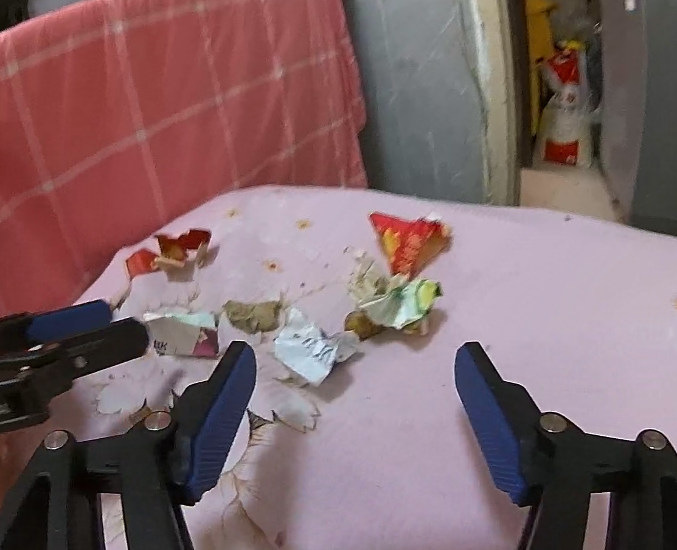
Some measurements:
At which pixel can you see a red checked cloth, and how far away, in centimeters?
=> column 142, row 100, 28 cm
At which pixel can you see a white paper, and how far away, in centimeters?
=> column 312, row 349, 16 cm
